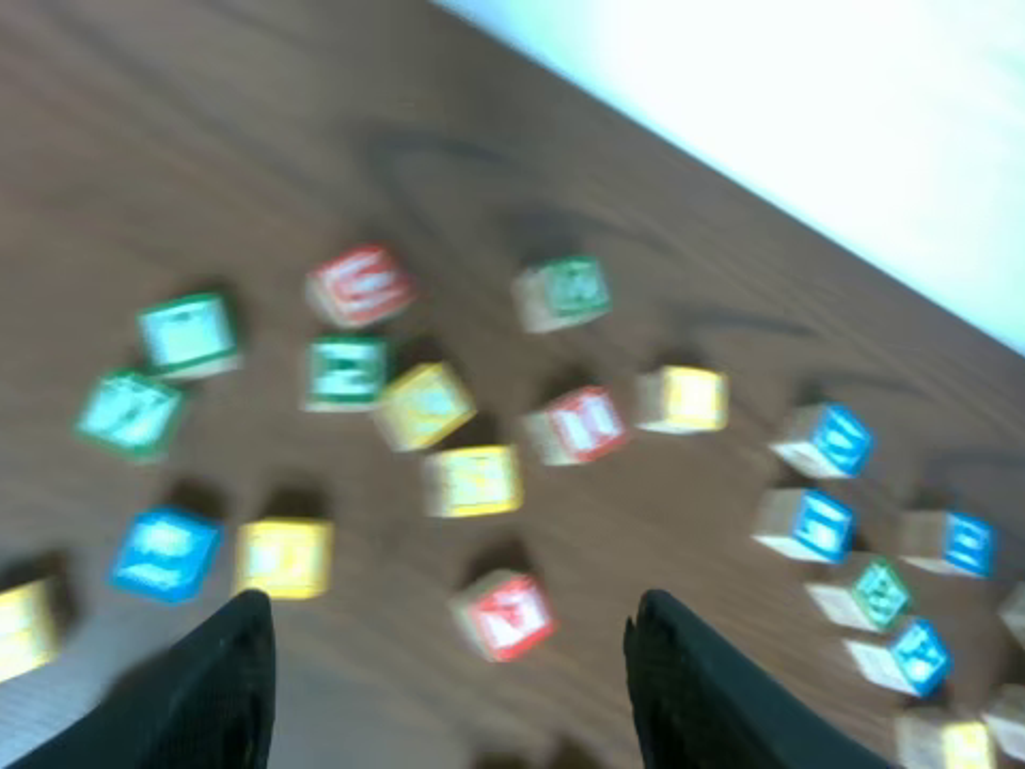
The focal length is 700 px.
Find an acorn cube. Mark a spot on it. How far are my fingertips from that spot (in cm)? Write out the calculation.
Where the fingertips would meet: at (439, 630), depth ≈ 9.5 cm
Acorn cube: at (823, 447), depth ≈ 37.4 cm
Ahead = object depth - fingertip depth = 37.4 - 9.5 = 27.9 cm
Right of the fingertips ≈ 20.5 cm
Down from the fingertips ≈ 0.0 cm
Straight-line distance = sqrt(ahead^2 + right^2 + down^2) = sqrt(27.9^2 + 20.5^2 + 0.0^2) = 34.6 cm
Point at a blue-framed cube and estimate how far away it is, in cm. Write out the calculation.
Pixel: (165, 558)
Edges: (152, 596), (180, 511)
Size in the image = sqrt((180 - 152)^2 + (596 - 511)^2) = 89 px
Physical size ≈ 3.4 cm
Depth = focal length * physical size / size in the image = 700 * 3.4 / 89 = 26.7 cm
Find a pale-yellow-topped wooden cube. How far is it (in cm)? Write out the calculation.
Pixel: (472, 473)
Edges: (469, 447), (478, 513)
Size in the image = sqrt((478 - 469)^2 + (513 - 447)^2) = 67 px
Physical size ≈ 3.0 cm
Depth = focal length * physical size / size in the image = 700 * 3.0 / 67 = 31.3 cm
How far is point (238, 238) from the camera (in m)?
0.33
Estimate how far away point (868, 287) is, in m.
0.44
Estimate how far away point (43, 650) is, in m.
0.26
